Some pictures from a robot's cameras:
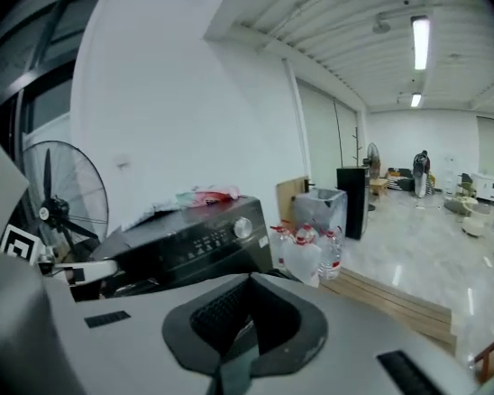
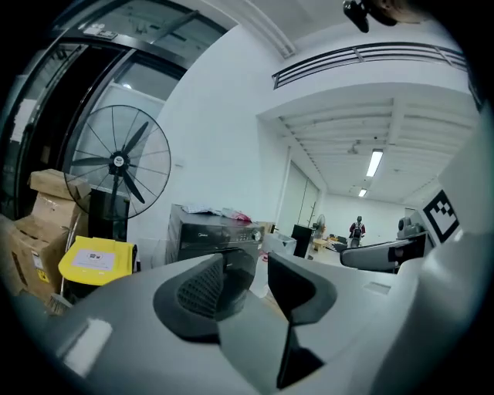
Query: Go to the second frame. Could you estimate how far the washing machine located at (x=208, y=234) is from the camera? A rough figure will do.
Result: around 54 cm
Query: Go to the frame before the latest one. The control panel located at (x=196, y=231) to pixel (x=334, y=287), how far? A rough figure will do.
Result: around 126 cm
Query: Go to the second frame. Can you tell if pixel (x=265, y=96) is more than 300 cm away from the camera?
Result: nope
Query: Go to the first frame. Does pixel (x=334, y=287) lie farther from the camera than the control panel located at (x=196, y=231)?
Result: yep
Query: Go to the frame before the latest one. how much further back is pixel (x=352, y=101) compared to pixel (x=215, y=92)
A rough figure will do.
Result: around 165 cm
